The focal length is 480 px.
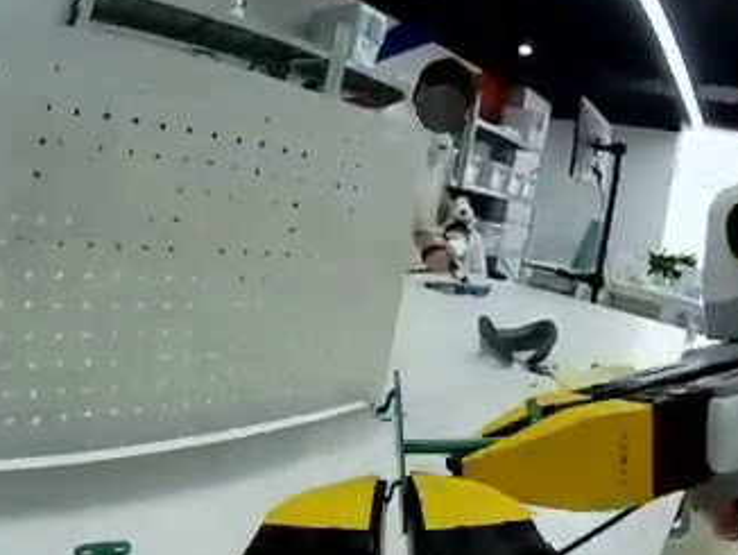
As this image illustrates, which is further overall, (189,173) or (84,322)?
(189,173)

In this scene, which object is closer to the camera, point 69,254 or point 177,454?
point 69,254

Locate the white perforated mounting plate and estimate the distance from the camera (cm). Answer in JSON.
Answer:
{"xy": [82, 252], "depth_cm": 34.1}

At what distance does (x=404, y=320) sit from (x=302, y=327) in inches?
24.93

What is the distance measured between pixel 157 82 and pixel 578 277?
6.656 ft

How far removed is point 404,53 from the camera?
3.977 metres

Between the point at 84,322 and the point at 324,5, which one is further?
the point at 324,5

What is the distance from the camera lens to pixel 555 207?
488.2cm

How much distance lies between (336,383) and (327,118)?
0.317 meters

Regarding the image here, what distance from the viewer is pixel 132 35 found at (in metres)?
2.226

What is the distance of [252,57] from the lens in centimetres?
280.0

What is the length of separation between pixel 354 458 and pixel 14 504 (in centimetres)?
35.1

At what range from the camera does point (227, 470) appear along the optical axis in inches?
16.93

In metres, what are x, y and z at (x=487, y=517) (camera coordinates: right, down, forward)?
(0.022, 0.045, 0.080)

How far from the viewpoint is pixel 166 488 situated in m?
0.376

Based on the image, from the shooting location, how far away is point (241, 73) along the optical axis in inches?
15.62

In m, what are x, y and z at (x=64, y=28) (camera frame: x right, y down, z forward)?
(-0.237, -0.187, 0.277)

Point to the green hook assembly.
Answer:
(447, 445)

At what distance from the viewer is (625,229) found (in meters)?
4.828
